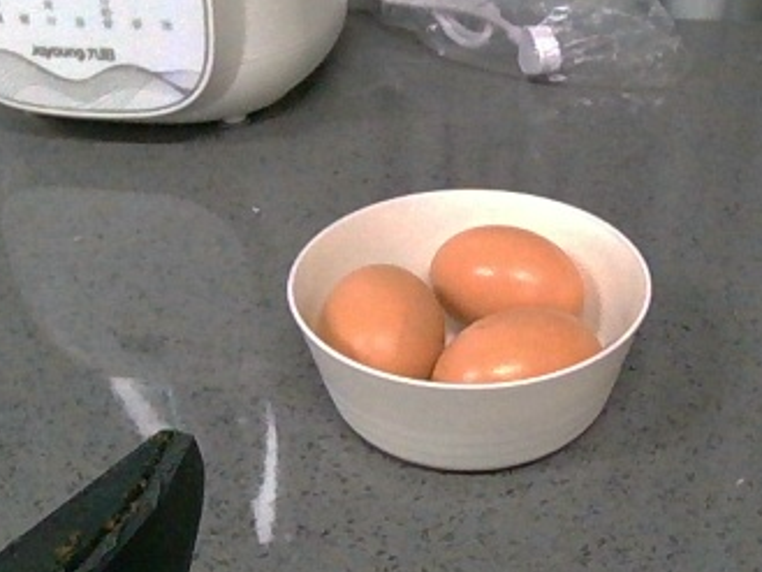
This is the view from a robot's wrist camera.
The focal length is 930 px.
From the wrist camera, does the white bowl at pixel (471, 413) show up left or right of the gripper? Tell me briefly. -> The white bowl at pixel (471, 413)? left.
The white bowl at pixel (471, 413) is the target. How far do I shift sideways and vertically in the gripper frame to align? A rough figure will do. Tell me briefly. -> Shift 1 cm to the left and 10 cm down.
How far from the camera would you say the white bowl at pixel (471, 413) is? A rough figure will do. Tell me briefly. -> The depth is 26 cm.
